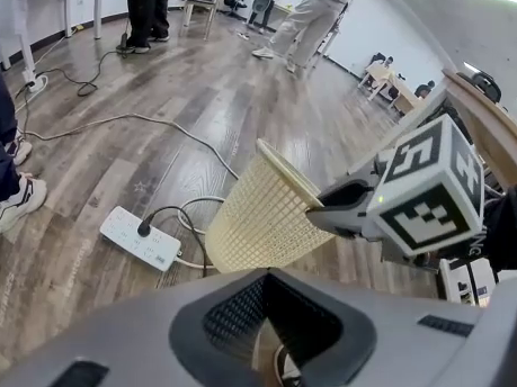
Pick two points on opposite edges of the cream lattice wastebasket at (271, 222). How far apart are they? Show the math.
Real size ≈ 17.2 cm
Edge pixels: (227, 198), (316, 247)
Size in the image = √((316 − 227)² + (247 − 198)²) = 102 px
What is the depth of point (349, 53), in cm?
388.4
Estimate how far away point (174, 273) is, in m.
0.39
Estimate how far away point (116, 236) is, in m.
0.35
